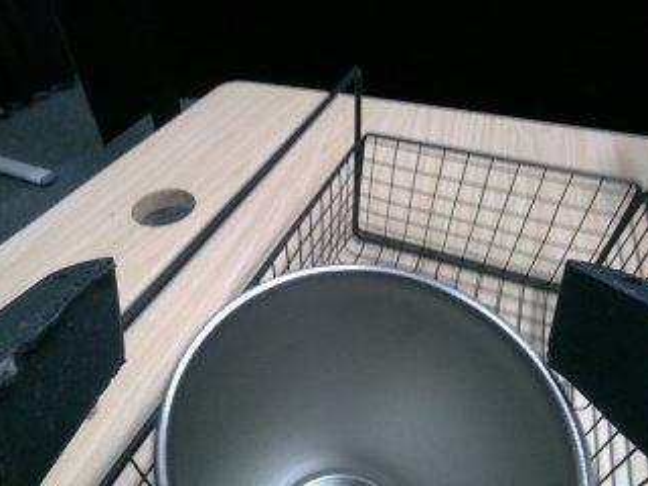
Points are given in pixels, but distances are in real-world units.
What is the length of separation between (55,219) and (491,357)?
33.3cm

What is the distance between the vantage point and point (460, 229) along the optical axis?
1.041 ft

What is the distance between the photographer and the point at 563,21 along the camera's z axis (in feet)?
3.048

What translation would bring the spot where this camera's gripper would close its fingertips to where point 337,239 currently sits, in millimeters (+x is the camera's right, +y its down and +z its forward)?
(6, -8, 184)

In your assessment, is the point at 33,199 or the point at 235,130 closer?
the point at 235,130

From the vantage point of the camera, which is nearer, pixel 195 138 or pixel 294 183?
pixel 294 183

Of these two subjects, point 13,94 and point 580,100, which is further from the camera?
point 13,94

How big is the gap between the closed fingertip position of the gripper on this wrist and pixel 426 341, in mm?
36

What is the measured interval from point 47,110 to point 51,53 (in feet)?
0.967

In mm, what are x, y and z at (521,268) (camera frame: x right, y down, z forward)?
(126, 16, 289)

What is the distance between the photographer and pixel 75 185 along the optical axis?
4.916 feet

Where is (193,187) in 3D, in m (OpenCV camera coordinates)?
(-0.109, -0.046, 0.359)

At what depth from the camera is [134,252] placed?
29.7cm

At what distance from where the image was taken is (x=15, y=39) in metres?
1.862

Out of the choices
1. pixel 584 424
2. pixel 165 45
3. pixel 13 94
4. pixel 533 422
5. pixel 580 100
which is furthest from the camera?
pixel 13 94

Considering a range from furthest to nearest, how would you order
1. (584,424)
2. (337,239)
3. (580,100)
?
(580,100) → (337,239) → (584,424)

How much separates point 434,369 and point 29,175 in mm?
1753

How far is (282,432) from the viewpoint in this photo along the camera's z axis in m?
0.142

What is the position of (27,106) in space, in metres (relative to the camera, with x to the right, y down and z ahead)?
(-1.444, -0.666, 2.023)

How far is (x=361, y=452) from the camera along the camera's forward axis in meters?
0.155

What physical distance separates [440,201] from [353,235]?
8.3 cm

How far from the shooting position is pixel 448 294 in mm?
115

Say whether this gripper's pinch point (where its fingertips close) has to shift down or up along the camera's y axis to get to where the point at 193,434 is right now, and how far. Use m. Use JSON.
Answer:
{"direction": "down", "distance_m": 0.039}

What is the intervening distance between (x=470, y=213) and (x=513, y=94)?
2.783 ft

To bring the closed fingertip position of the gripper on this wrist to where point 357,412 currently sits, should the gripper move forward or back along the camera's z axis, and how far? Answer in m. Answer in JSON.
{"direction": "forward", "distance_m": 0.033}

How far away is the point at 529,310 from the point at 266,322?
0.645 ft

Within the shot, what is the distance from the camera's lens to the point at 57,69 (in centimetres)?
208.1
